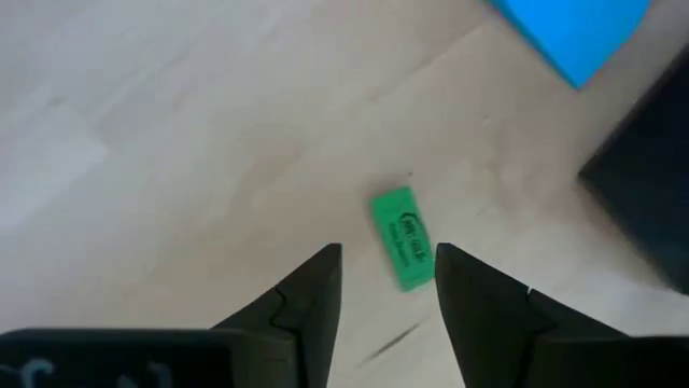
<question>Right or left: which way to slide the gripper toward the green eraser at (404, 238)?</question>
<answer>I'd say right.</answer>
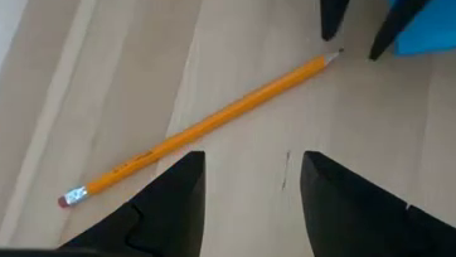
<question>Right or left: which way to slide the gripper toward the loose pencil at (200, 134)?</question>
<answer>I'd say left.</answer>
